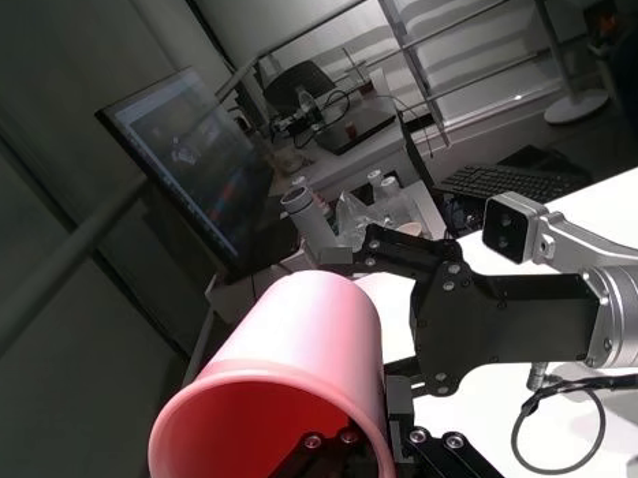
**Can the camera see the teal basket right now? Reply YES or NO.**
NO

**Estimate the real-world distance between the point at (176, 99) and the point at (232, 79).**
Around 1.45 m

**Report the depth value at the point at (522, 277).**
Around 0.29 m

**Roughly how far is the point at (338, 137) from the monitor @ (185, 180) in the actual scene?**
Around 0.85 m

